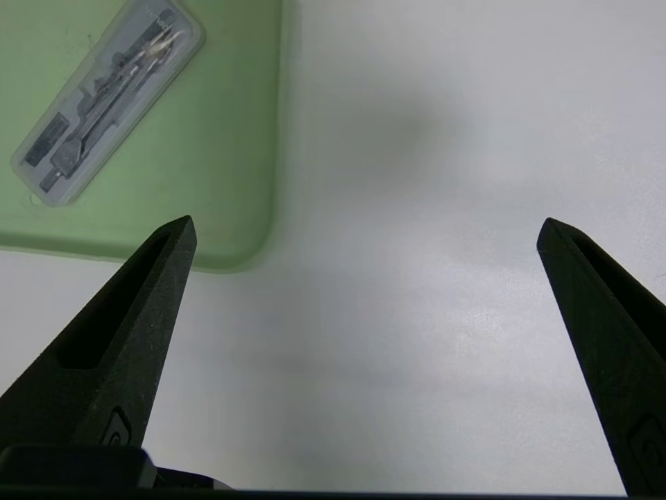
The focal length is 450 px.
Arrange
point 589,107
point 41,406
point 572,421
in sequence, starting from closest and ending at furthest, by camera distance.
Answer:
point 41,406 → point 589,107 → point 572,421

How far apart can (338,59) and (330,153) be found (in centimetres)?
4.5

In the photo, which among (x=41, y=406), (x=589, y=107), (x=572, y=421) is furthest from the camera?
(x=572, y=421)

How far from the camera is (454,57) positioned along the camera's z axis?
0.698 feet

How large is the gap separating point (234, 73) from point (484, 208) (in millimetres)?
142

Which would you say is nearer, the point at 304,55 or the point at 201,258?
the point at 304,55

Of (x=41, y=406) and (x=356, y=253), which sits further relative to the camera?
(x=356, y=253)

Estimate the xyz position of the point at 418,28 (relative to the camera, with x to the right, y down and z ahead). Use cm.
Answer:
(4.0, -10.4, 21.2)

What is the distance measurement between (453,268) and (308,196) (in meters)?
0.084

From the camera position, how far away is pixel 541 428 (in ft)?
0.812

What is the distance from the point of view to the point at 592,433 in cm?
24.4

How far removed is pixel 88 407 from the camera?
6.6 cm

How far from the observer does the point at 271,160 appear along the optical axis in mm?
232

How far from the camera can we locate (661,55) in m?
0.202

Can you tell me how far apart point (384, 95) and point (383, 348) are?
133mm

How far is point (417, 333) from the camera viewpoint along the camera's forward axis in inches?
9.63

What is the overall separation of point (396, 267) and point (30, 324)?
229 millimetres

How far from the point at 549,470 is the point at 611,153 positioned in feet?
0.571

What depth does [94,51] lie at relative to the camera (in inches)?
8.66

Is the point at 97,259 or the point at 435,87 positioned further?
the point at 97,259

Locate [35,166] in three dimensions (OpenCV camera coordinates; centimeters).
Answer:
(-15.7, -4.4, 23.4)

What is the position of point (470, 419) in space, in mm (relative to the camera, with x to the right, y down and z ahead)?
(77, 95, 252)

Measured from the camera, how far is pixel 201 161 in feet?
0.776
